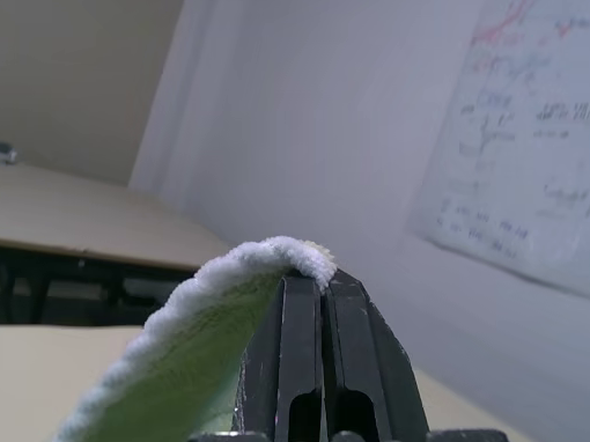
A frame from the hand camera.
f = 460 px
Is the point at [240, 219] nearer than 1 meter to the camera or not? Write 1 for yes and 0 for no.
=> 0
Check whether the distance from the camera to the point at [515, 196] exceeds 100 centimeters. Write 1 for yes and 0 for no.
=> 1
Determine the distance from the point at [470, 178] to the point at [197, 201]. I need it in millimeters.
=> 1404 millimeters
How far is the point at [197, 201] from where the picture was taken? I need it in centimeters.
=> 232.8 centimeters
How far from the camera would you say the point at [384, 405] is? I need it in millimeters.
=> 74 millimeters
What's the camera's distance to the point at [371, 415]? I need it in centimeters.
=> 7.3 centimeters
